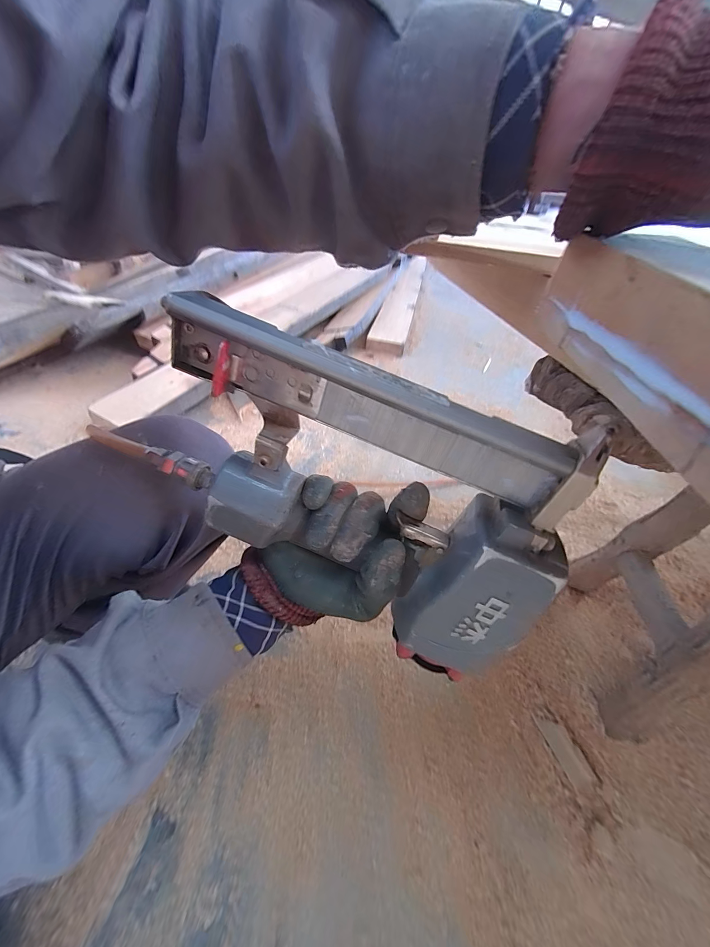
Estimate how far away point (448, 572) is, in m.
0.223
